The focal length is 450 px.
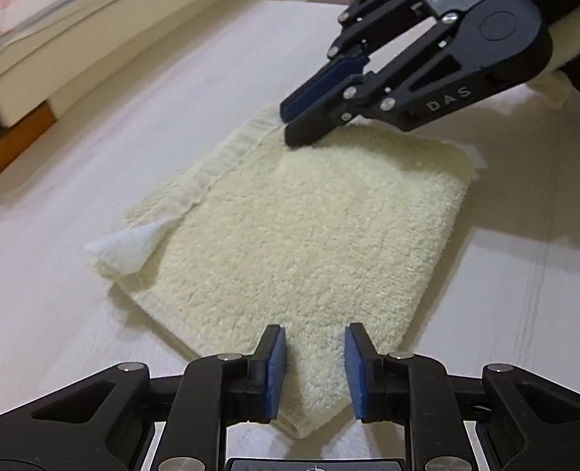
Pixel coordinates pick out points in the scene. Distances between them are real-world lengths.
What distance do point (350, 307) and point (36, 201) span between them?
22.3 centimetres

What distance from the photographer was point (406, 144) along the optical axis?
0.221 metres

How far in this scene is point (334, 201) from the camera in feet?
0.656

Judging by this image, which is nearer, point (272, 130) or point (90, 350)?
point (90, 350)

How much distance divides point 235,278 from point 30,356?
0.114 metres

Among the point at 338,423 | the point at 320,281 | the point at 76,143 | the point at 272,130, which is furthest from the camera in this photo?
the point at 76,143

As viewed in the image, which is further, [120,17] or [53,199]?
[120,17]

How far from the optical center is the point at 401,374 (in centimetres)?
10.1

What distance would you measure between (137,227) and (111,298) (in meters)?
0.038

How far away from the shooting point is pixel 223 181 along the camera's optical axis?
0.741ft

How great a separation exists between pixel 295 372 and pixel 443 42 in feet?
0.520

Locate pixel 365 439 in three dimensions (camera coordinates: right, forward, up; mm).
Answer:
(26, 150, -74)

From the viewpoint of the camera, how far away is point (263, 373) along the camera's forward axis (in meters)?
0.104

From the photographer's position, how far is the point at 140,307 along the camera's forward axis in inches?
7.39

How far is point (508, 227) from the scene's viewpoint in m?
0.204

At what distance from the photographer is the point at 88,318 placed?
20.1 cm

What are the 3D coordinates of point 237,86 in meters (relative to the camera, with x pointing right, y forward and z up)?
(-0.040, 0.322, 0.111)

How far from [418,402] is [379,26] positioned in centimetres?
21.2

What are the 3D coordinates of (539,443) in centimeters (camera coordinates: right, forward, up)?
(4.0, 5.9, -3.4)

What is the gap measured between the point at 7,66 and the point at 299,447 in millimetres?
306

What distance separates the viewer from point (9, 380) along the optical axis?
0.596 feet

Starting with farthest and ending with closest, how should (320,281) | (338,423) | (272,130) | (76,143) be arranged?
(76,143), (272,130), (320,281), (338,423)

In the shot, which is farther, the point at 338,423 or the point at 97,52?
the point at 97,52
